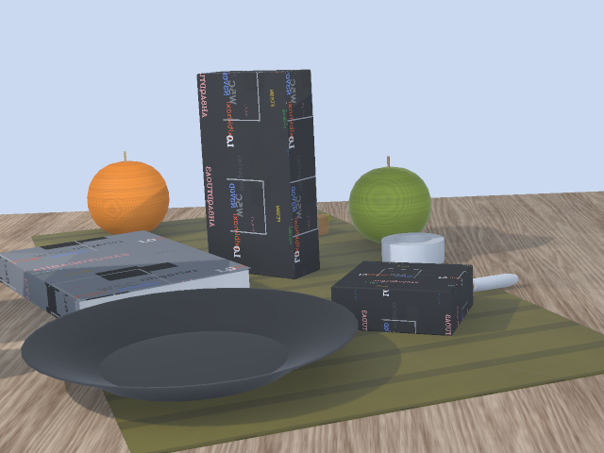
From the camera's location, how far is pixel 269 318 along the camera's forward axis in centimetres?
67.1

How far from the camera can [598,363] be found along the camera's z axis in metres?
0.58

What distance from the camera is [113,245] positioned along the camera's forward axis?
34.19 inches

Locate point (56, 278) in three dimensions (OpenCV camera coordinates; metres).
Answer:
(-0.185, 0.039, 0.758)

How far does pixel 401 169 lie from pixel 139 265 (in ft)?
0.87

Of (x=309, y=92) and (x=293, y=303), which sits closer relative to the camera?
(x=293, y=303)

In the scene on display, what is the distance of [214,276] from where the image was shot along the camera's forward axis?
747 mm

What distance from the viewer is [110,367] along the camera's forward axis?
60.7 cm

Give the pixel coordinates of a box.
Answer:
(407, 296)

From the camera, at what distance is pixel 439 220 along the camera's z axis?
103.4 cm

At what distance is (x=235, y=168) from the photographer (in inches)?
32.58

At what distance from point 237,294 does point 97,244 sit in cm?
22.3

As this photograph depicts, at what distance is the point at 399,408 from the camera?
0.53 metres

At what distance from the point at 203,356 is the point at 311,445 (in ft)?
0.48

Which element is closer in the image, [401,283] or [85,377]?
[85,377]

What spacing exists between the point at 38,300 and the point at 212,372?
0.23 metres

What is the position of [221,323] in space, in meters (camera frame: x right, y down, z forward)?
(-0.054, 0.065, 0.677)

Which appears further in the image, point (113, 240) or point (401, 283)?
point (113, 240)
